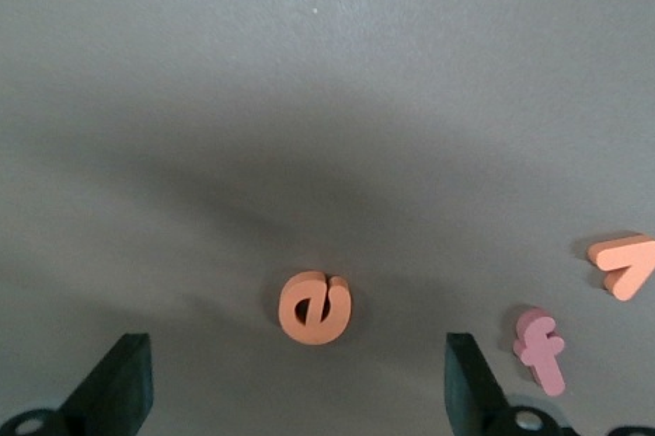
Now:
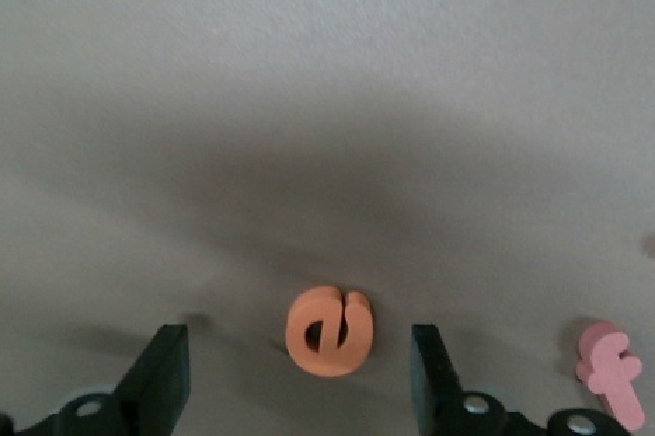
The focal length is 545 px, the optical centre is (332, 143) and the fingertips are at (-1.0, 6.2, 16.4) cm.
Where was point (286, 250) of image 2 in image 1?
[281, 238]
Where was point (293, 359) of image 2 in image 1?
[284, 330]
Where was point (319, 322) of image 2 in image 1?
[306, 300]
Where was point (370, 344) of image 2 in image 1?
[348, 319]
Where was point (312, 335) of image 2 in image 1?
[300, 311]
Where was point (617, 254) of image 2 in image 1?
[551, 254]
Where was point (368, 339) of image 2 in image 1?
[346, 315]
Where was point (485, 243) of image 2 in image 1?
[446, 240]
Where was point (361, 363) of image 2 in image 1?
[340, 335]
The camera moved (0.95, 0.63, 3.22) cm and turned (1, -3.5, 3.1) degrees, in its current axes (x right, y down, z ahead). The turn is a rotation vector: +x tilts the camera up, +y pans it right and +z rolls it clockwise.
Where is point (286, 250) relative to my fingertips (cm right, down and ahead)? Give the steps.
Match in image 1: (281, 238)
Lens distortion: small
With the camera's turn undone = (281, 238) rotated by (-1, 3.5, -3.1) degrees = (320, 249)
Shift in x = 320 - 286 = 34 px
Pixels from centre = 320 - 332 = -12 px
Depth = (focal length · move right - pixels from centre · move ahead) / shift = (545 · 0.95 - (-12) · 3.22) / 34 = (517.75 - (-38.64)) / 34 = 556.39 / 34 = 16.4 cm
Right of the camera = (x - centre x) · depth / focal length = (286 - 332) · 16.4 / 545 = -1.4 cm
Down from the camera = (y - centre y) · depth / focal length = (250 - 143) · 16.4 / 545 = 3.2 cm
Offset = (right, down, depth) - fingertips = (-1.4, 3.2, 16.4) - (-1.0, 6.2, 16.4) = (-0.4, -3.0, 0.0) cm
Between the fingers? no
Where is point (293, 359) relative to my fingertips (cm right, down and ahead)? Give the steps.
Match in image 1: (284, 330)
Lens distortion: small
With the camera's turn undone = (284, 330) rotated by (-1, 3.5, -3.1) degrees = (328, 342)
Shift in x = 328 - 293 = 35 px
Pixels from centre = 328 - 332 = -4 px
Depth = (focal length · move right - pixels from centre · move ahead) / shift = (545 · 0.95 - (-4) · 3.22) / 35 = (517.75 - (-12.88)) / 35 = 530.63 / 35 = 15.2 cm
Right of the camera = (x - centre x) · depth / focal length = (293 - 332) · 15.2 / 545 = -1.1 cm
Down from the camera = (y - centre y) · depth / focal length = (359 - 143) · 15.2 / 545 = 6.0 cm
Offset = (right, down, depth) - fingertips = (-1.1, 6.0, 15.2) - (-1.0, 6.2, 16.4) = (-0.1, -0.2, -1.2) cm
Between the fingers? yes
